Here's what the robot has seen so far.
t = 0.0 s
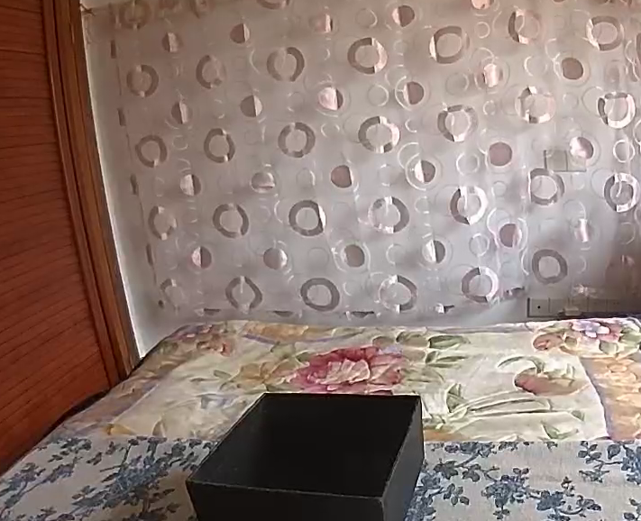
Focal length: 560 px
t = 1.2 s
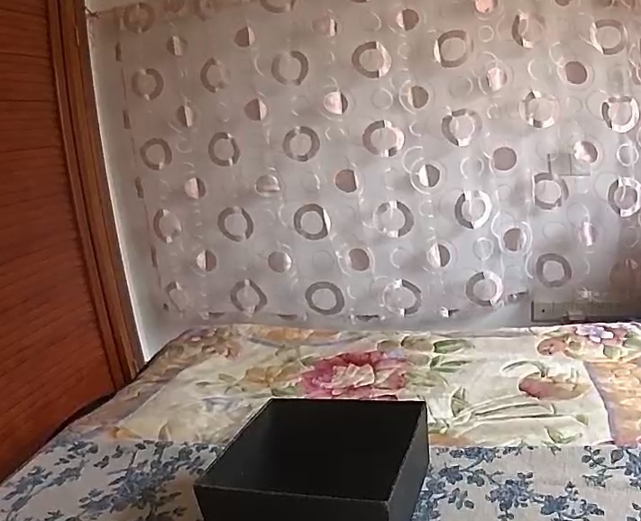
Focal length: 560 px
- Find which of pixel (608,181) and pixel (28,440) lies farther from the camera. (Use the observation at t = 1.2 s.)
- Pixel (608,181)
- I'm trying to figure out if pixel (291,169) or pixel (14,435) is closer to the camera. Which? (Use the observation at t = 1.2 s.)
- Pixel (14,435)
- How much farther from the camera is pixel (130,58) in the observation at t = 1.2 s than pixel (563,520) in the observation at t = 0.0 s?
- 198 centimeters
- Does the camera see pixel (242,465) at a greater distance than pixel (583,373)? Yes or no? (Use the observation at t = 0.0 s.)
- No
